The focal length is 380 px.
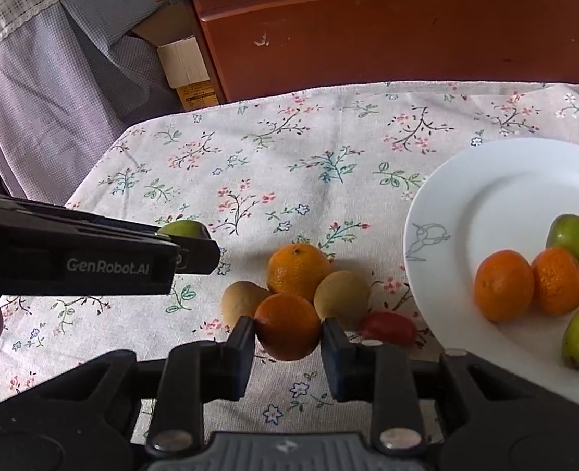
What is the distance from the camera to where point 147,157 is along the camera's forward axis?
1.239 feet

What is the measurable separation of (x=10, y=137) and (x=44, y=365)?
496 mm

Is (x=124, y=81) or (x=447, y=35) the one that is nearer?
(x=447, y=35)

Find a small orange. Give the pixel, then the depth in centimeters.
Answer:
(287,325), 13.4 centimeters

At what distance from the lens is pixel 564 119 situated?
264 mm

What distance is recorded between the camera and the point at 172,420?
2.46 inches

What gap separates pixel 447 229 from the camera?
0.210m

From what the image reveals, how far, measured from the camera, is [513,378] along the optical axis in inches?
2.81

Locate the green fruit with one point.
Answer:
(182, 228)

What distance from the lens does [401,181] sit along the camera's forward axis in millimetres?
263

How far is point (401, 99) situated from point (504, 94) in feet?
0.340

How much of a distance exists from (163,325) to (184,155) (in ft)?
0.637

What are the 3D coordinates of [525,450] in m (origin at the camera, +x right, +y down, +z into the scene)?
(0.039, 0.035, 0.048)

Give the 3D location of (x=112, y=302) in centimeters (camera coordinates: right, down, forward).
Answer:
(-12.2, 4.6, 24.5)

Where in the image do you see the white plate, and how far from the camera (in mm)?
(499, 186), 228 mm

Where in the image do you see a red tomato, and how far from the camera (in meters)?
(387, 327), 0.173 meters

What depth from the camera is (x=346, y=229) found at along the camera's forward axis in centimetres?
24.4

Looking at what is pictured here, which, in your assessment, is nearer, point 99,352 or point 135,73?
point 99,352

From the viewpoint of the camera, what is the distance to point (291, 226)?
0.254 meters

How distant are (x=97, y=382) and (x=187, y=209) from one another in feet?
0.759
